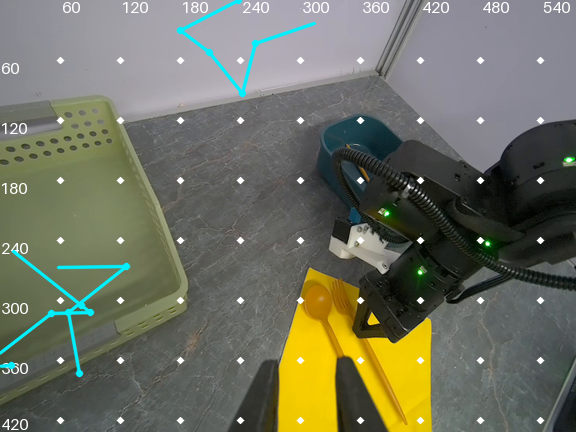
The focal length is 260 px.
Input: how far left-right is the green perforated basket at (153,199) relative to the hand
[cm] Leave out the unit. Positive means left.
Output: 16.5
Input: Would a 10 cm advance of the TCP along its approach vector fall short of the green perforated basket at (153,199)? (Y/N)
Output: Y
